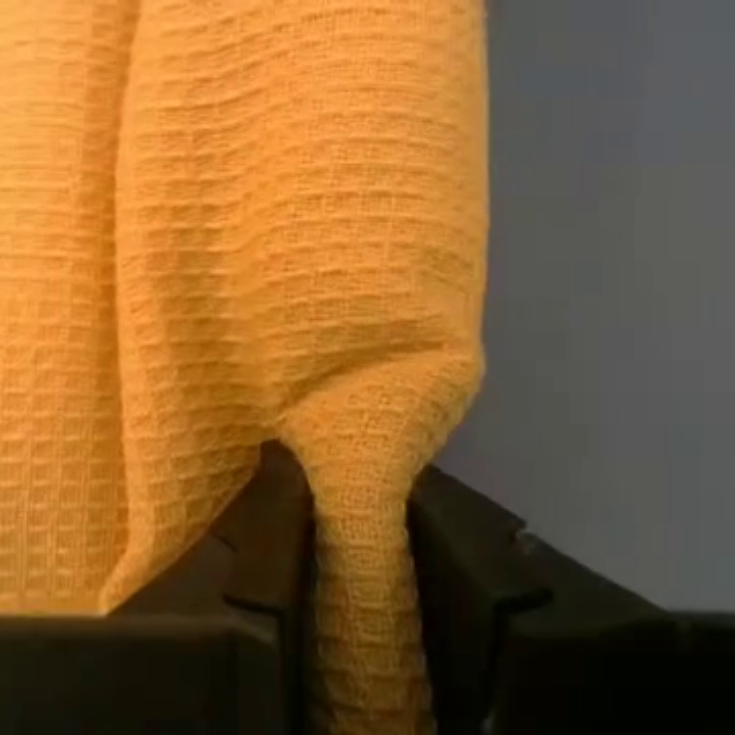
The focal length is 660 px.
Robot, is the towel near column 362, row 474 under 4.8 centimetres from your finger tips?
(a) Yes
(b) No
(a) Yes
